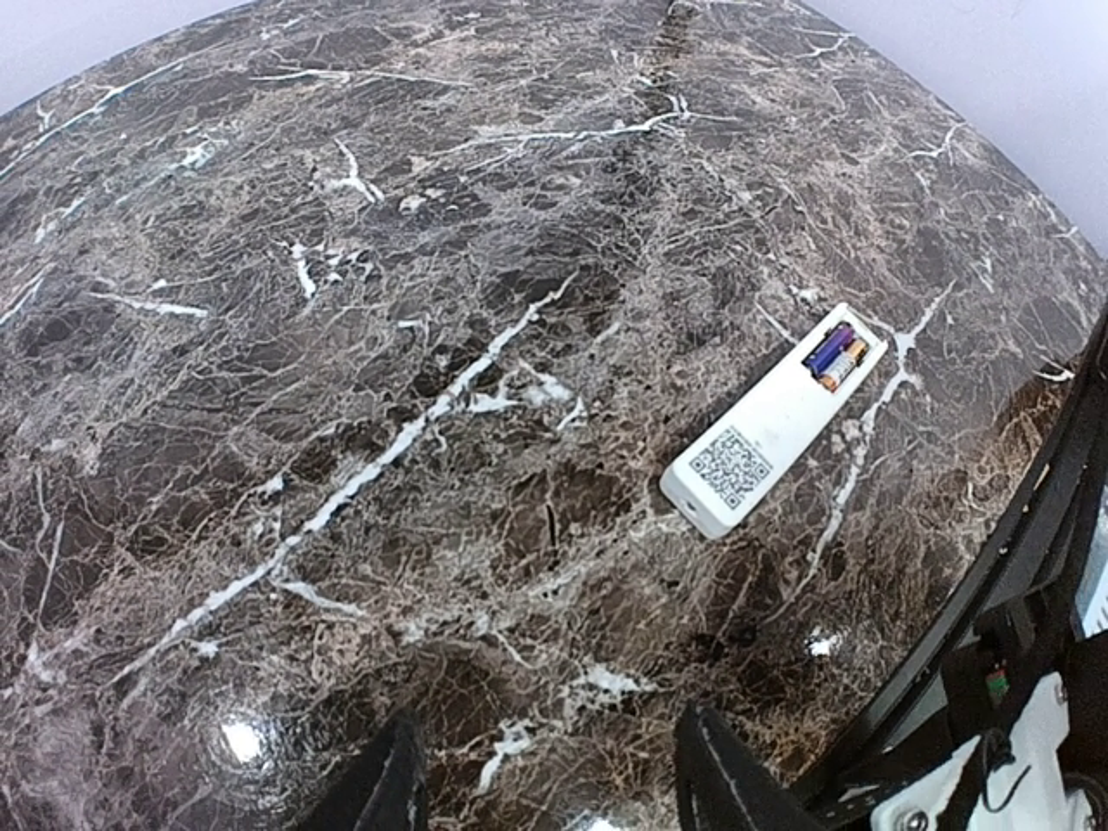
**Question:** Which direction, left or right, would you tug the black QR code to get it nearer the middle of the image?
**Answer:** left

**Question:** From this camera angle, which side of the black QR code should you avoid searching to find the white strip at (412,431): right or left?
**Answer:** right

